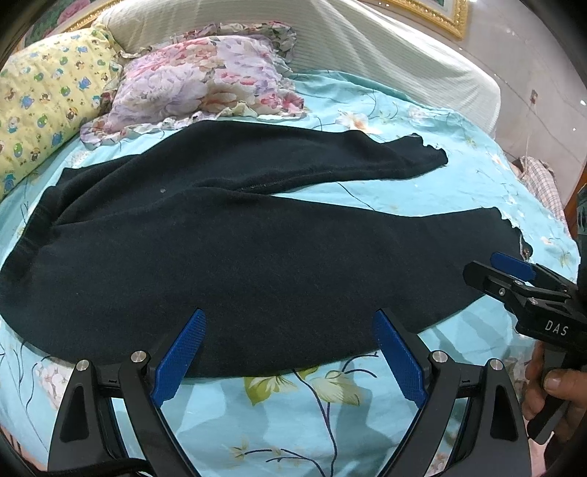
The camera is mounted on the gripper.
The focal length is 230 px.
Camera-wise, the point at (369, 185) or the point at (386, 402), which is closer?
point at (386, 402)
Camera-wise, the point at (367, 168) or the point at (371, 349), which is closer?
point at (371, 349)
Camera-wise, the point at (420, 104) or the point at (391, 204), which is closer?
point at (391, 204)
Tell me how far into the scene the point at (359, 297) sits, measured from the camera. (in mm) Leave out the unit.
152
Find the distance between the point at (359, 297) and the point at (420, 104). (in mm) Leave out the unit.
627
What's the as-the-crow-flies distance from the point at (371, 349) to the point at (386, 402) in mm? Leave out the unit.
41
